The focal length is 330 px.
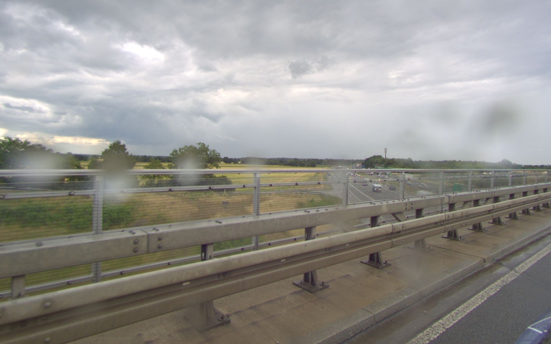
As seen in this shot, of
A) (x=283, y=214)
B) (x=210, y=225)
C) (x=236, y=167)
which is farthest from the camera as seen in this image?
(x=283, y=214)

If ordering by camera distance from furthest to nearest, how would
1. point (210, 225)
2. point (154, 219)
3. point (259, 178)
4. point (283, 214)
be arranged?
point (154, 219) → point (283, 214) → point (210, 225) → point (259, 178)

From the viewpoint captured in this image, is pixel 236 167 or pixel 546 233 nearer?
pixel 236 167

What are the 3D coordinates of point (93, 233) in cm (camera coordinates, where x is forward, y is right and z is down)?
(5446, -2977, 968)

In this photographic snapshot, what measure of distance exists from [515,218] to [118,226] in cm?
6011

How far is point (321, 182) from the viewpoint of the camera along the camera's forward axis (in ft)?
17.5

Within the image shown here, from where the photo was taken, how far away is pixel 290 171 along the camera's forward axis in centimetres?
497

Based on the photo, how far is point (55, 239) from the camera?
50168 millimetres

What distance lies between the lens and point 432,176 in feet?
26.4

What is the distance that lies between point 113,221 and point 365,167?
2467 inches

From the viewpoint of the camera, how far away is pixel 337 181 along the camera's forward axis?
18.3ft

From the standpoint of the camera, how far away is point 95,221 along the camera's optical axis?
6090cm

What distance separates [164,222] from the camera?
2186 inches

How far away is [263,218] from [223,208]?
564 inches

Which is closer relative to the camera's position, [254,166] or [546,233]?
[254,166]

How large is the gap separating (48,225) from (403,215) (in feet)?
224

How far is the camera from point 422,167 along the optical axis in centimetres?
768

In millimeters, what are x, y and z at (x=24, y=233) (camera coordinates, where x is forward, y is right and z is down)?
(54857, -41572, 9807)

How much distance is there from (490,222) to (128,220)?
194 ft

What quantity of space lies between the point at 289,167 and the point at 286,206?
66554 mm

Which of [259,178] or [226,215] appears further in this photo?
[226,215]

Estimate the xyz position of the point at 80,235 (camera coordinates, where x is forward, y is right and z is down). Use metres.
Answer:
(52.76, -30.91, 9.71)

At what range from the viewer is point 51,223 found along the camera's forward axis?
2364 inches
